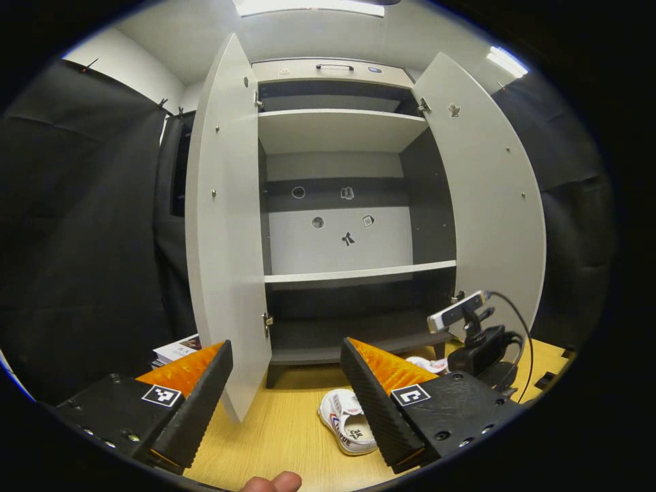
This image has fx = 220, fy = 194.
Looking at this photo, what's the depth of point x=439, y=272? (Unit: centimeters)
About 55.9cm.
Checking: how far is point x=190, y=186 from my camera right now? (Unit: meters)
Depth: 0.177m.
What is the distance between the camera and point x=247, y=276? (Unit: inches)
Estimated at 12.9in.
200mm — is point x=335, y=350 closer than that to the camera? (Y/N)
N
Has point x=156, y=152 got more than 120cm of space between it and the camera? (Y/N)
N
